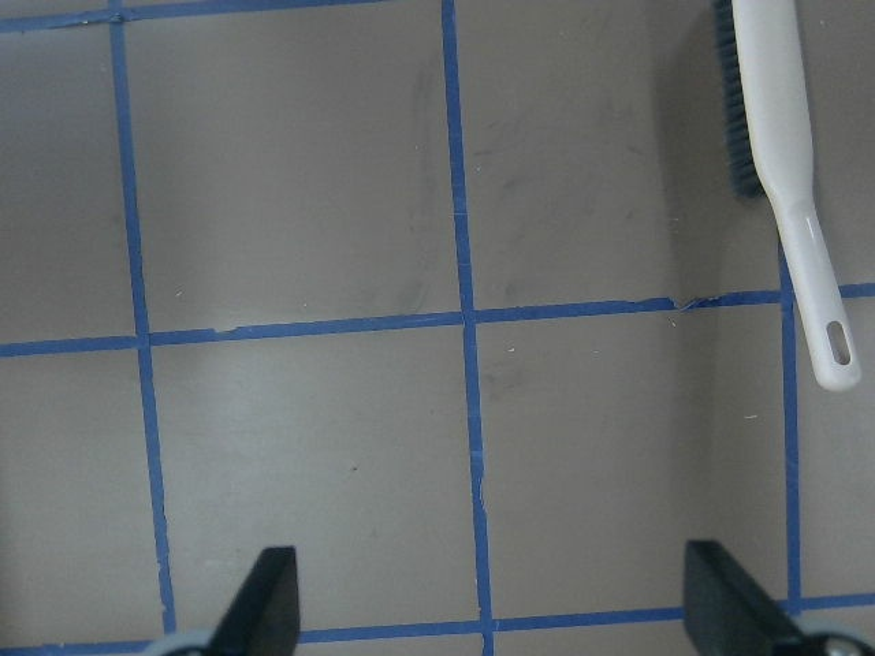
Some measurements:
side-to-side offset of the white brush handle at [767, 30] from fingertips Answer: For the white brush handle at [767, 30]: 19.9cm right.
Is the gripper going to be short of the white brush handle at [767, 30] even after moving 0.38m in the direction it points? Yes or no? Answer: No
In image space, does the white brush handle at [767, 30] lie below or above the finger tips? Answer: In the shot, the white brush handle at [767, 30] is above the finger tips.
